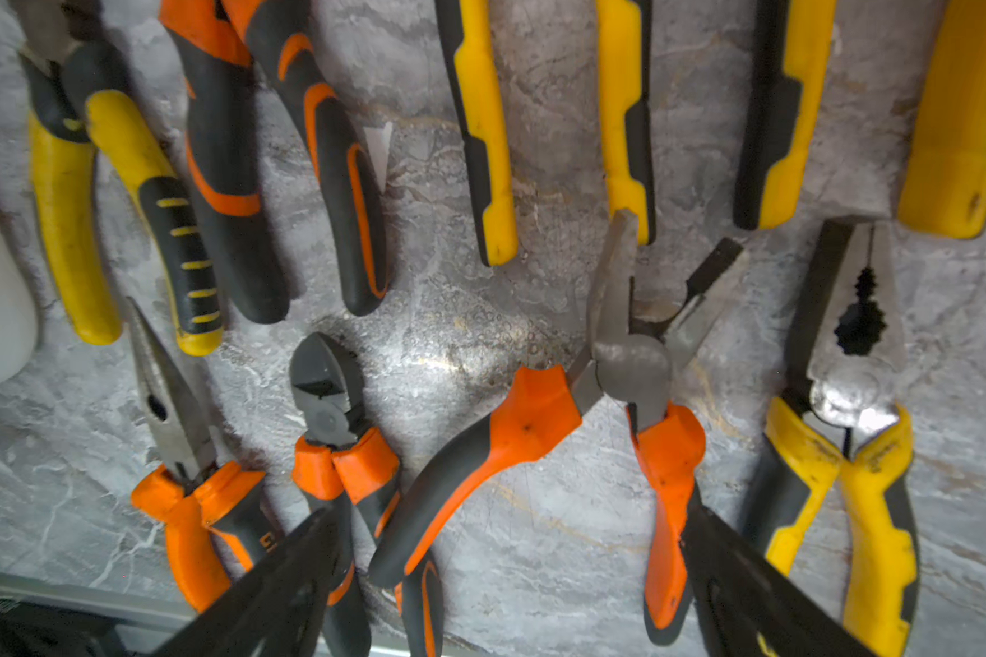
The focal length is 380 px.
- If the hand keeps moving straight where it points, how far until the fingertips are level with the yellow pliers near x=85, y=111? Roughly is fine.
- Approximately 7 centimeters.
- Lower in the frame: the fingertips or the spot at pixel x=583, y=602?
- The spot at pixel x=583, y=602.
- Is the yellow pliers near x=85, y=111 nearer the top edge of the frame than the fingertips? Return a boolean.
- True.
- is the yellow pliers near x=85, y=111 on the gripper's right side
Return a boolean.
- False
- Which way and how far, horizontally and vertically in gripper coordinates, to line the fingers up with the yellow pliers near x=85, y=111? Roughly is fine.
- 14 centimeters to the left, 9 centimeters up.
